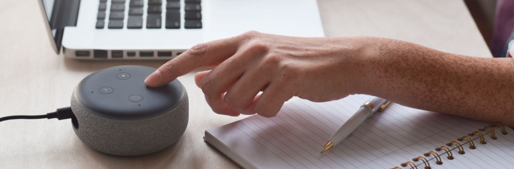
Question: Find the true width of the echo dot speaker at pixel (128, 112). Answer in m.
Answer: The physical width of the echo dot speaker at pixel (128, 112) comes out to 0.103 m.

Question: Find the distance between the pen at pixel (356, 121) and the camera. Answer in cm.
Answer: Relative to the camera, the pen at pixel (356, 121) sits at a depth of 79.3 cm.

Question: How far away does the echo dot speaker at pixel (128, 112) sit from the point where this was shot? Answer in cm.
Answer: The echo dot speaker at pixel (128, 112) sits 72.5 cm from the camera.

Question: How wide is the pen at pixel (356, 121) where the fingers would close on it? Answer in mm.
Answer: A grasp on the pen at pixel (356, 121) requires a jaw opening of about 11 mm.

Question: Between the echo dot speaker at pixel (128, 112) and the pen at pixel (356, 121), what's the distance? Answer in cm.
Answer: The pen at pixel (356, 121) lies at a distance from the echo dot speaker at pixel (128, 112) of about 21.6 cm.

